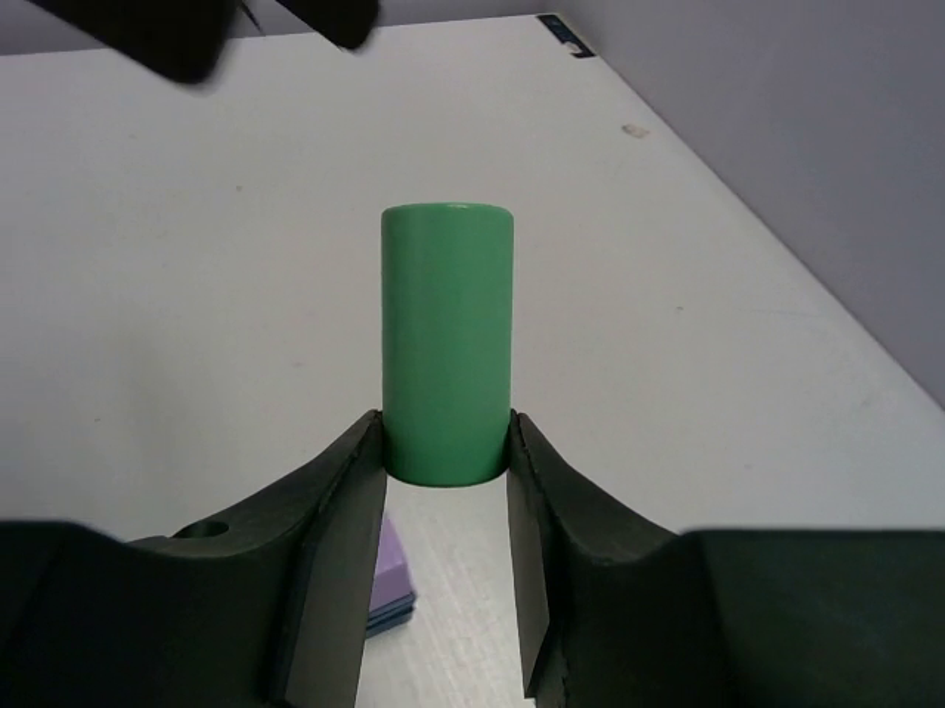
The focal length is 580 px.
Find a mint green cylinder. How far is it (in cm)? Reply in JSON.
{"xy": [445, 251], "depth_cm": 11.7}
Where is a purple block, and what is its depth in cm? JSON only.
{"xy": [392, 578], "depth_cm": 29.3}
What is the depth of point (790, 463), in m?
0.443
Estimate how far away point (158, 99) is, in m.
0.571
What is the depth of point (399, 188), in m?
0.550
